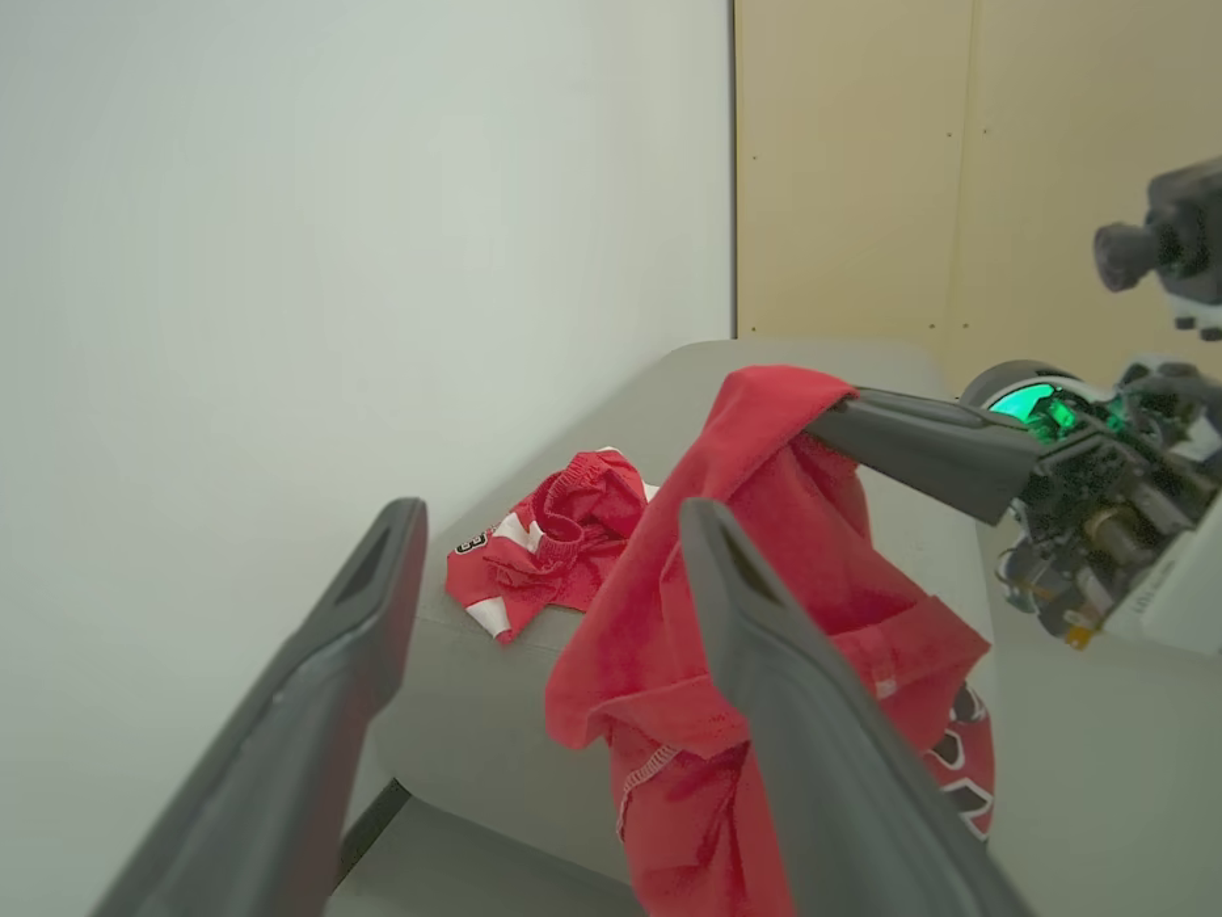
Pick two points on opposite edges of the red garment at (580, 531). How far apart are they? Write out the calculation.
True size ≈ 18.7 cm
Edges: (472, 615), (642, 485)
Size in pixels = √((642 - 472)² + (615 - 485)²) = 214 px
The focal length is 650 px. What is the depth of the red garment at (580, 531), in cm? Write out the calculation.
Distance from the camera = focal length × true size / size in pixels = 650 × 18.7 / 214 = 56.8 cm
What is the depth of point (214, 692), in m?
0.547
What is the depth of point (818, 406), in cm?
18.8
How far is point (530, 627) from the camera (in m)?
0.548
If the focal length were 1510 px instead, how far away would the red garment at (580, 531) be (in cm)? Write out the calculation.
Distance from the camera = focal length × true size / size in pixels = 1510 × 18.7 / 214 = 131.9 cm
